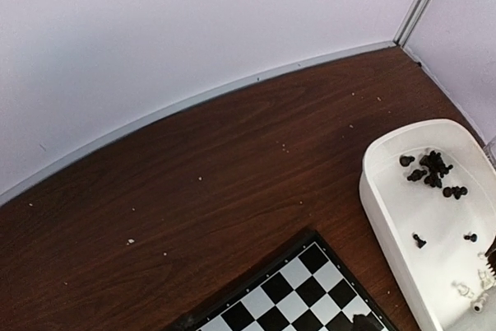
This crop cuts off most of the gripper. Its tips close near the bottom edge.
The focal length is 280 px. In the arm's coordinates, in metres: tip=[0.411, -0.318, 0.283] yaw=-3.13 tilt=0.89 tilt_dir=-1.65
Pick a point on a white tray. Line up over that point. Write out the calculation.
White tray: at (400, 207)
Going straight down, the gripper lands at: (251, 319)
Offset right in the picture: about 0.240 m
Offset up in the picture: about 0.166 m
Picture right, in the arm's axes = (cos(yaw), sin(yaw)) = (cos(-3.13), sin(-3.13)) = (-1.000, -0.012)
Picture up, in the arm's axes = (-sin(yaw), cos(yaw)) = (0.012, -1.000)
Move = offset right * picture right + offset up * picture up = 0.240 * (-1.000, -0.012) + 0.166 * (0.012, -1.000) = (-0.238, -0.169) m
Goal = tip + move = (0.411, -0.318) + (-0.238, -0.169) = (0.173, -0.487) m
Length of the move = sqrt((-0.238)^2 + (-0.169)^2) = 0.292 m
Already lined up (within 0.02 m)? 0.292 >= 0.02, so no
